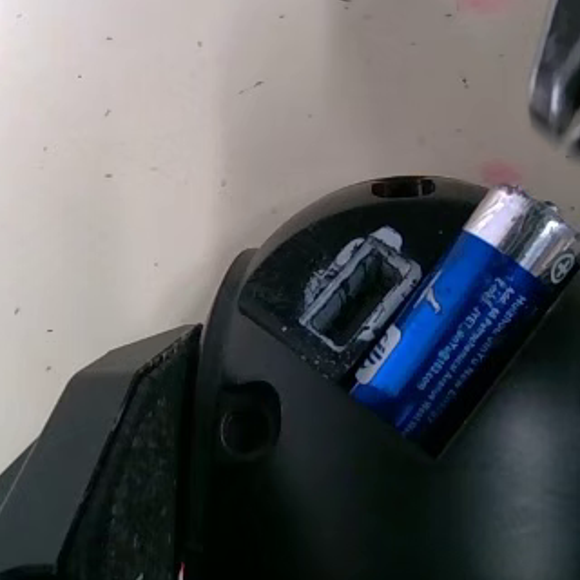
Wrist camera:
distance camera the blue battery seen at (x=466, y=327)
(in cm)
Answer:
Somewhere near 8 centimeters.
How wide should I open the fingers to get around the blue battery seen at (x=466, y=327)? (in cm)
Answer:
Around 1 centimeter across.
